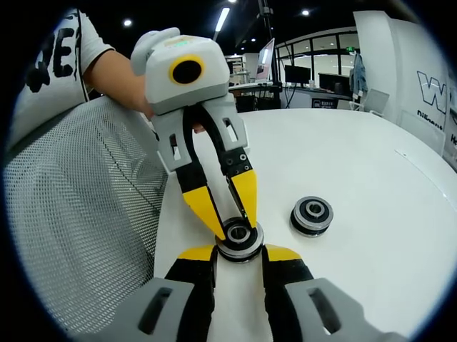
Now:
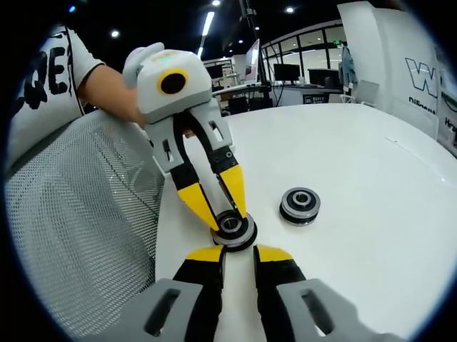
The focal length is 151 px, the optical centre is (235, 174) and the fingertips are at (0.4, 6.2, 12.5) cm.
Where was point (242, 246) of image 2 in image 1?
[249, 257]
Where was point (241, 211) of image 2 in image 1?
[251, 220]
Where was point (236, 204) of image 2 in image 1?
[246, 212]
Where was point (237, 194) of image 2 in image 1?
[248, 202]
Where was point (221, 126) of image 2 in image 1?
[236, 125]
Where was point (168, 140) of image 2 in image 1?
[175, 134]
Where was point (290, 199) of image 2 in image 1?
[303, 208]
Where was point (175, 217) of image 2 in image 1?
[177, 219]
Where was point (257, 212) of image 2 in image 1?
[266, 220]
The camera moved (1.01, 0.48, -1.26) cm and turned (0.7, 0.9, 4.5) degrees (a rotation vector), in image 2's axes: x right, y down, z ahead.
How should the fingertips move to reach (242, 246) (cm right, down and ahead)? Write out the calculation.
In image 1: (249, 257)
Lens distortion: too large to triangulate
Depth ≈ 12.3 cm
Right of the camera ≈ 0.5 cm
Down from the camera ≈ 6.3 cm
Offset = (right, down, depth) - fingertips = (0.5, 6.3, 12.3) - (0.4, 6.2, 12.5) = (0.1, 0.1, -0.2) cm
Would closing now pinch that exact spot? yes
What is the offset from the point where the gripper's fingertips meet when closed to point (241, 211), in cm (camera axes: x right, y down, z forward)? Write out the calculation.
In image 1: (251, 220)
Lens distortion: too large to triangulate
Depth ≈ 13.4 cm
Right of the camera = (x - centre x) · depth / focal length = (241 - 235) · 13.4 / 151 = 0.5 cm
Down from the camera = (y - centre y) · depth / focal length = (211 - 174) · 13.4 / 151 = 3.3 cm
Offset = (right, down, depth) - fingertips = (0.5, 3.3, 13.4) - (0.4, 6.2, 12.5) = (0.1, -2.9, 0.9) cm
Would closing now pinch that exact spot? no
